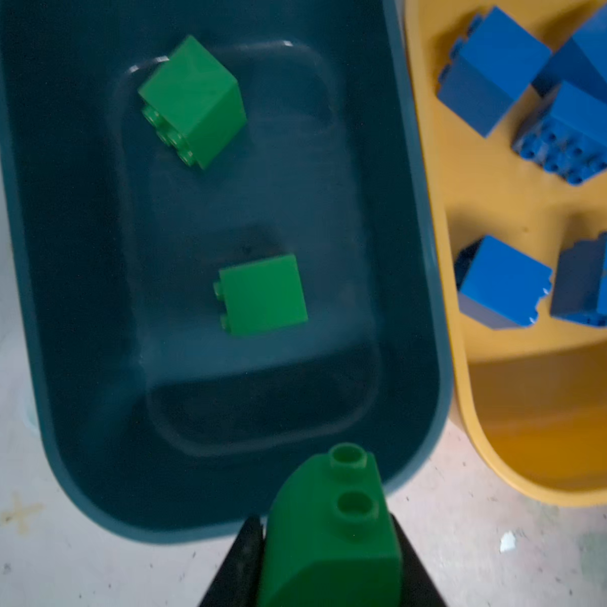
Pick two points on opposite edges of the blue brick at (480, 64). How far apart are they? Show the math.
Real size ≈ 4.2 cm
Opposite edges: (455, 44), (520, 95)
Size in the image = √((520 - 455)² + (95 - 44)²) = 83 px
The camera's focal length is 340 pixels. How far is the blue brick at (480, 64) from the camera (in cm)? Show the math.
Distance = focal length · real size / size in the image = 340 · 4.2 / 83 = 17.2 cm
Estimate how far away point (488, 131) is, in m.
0.201
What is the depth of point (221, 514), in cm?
14.0
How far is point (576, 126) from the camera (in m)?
0.177
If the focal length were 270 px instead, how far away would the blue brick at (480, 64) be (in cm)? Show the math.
Distance = focal length · real size / size in the image = 270 · 4.2 / 83 = 13.7 cm
